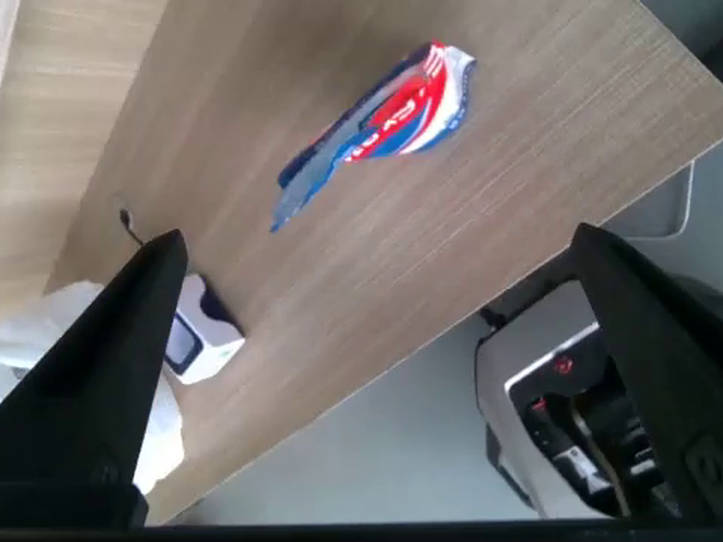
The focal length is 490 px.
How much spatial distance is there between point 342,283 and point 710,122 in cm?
32.5

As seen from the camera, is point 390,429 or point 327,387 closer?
point 327,387

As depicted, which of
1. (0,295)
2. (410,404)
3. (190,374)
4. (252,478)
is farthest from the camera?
(252,478)

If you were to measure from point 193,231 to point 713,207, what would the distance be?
0.90 meters

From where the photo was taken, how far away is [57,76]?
52.5 centimetres

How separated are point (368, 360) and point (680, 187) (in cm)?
74.9

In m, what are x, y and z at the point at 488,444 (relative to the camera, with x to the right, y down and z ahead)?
(0.280, 0.384, 1.100)

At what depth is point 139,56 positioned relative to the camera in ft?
1.86

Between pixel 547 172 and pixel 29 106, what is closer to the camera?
pixel 547 172

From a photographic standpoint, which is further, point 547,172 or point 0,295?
point 0,295

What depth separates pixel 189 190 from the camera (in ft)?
2.00

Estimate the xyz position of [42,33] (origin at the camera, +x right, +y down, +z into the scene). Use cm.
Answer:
(-31.9, -23.8, 47.4)

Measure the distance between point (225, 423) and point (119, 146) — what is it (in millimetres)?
413

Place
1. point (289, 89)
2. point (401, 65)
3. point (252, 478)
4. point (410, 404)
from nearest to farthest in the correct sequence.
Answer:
1. point (401, 65)
2. point (289, 89)
3. point (410, 404)
4. point (252, 478)

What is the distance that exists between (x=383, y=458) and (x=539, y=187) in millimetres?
1192

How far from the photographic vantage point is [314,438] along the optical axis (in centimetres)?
156.2

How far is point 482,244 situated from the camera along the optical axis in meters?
0.42

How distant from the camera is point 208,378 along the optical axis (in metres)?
0.67

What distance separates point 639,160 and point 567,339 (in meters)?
0.62

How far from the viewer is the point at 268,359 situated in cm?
59.4

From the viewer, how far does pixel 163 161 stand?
0.62 m

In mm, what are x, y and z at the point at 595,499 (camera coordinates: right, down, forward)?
(463, 453, 994)

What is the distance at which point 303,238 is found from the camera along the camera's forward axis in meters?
0.52
